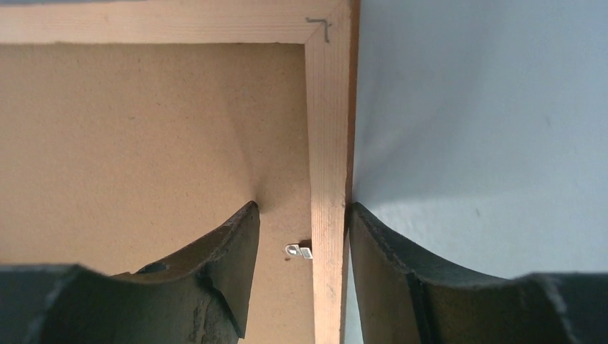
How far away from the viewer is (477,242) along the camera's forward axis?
0.459ft

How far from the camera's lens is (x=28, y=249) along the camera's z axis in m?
0.184

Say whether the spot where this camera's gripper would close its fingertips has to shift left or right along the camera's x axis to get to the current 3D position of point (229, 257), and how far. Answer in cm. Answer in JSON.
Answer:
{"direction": "left", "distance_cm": 2.0}

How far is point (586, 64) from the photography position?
0.098 m

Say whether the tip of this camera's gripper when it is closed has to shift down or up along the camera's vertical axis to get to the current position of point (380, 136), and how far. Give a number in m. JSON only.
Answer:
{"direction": "up", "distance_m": 0.032}

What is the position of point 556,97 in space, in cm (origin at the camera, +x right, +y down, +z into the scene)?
(8.5, -2.5, 10.4)

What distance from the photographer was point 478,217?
0.439ft

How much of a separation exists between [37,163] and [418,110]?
183mm

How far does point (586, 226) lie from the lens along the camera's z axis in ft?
0.404

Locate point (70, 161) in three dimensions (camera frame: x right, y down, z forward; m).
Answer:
(-0.117, -0.005, 0.152)

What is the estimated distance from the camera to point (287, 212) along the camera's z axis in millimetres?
149

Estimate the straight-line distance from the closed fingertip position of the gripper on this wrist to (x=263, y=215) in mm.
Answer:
21

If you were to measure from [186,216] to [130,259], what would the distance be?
0.053 m

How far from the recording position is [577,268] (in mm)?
133

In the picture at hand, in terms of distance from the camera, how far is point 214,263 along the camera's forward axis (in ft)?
0.253

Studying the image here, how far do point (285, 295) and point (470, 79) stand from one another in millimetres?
142

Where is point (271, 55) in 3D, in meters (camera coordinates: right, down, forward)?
(-0.014, -0.045, 0.119)

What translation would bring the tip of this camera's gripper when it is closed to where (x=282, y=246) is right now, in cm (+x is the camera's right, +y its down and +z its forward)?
(-1.1, 2.1, 1.1)

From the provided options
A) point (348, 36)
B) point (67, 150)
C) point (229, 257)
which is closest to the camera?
point (229, 257)

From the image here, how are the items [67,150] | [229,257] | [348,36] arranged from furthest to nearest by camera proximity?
[67,150] → [348,36] → [229,257]

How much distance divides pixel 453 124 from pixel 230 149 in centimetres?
9.3

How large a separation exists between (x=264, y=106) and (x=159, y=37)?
4.8 centimetres

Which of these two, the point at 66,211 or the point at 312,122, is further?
the point at 66,211

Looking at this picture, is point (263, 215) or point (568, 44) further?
point (263, 215)

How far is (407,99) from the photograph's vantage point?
0.387ft

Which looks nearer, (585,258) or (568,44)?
(568,44)

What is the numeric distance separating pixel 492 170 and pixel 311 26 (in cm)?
9.0
